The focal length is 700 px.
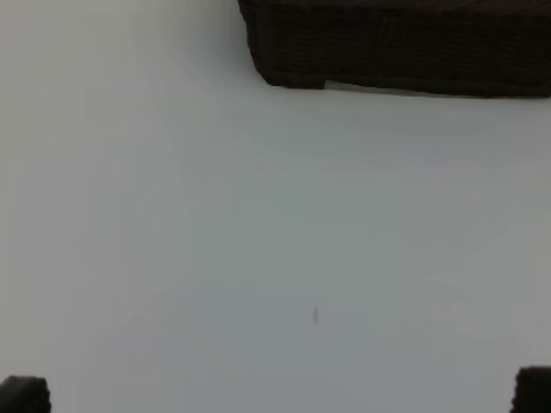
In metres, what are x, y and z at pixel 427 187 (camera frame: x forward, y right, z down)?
(0.494, 0.105, -0.013)

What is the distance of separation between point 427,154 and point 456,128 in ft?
0.119

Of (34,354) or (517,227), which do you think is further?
(517,227)

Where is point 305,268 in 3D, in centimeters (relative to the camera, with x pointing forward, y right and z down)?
(44.6, 1.9, 3.9)

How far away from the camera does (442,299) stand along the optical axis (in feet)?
1.452

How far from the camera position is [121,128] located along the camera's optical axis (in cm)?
50.0

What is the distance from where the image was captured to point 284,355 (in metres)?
0.410

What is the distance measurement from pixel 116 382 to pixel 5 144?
0.192 metres

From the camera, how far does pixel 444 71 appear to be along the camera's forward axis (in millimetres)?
521

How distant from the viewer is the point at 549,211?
1.609ft

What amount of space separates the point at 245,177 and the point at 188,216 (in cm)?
5.1

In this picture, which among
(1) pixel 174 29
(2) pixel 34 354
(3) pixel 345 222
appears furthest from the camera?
(1) pixel 174 29

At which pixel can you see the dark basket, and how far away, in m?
(407, 49), 0.499 m

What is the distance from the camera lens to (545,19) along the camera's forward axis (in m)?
0.469

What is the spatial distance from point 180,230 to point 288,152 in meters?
0.100

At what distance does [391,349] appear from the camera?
1.377 feet

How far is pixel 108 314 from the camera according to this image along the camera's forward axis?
1.360 feet
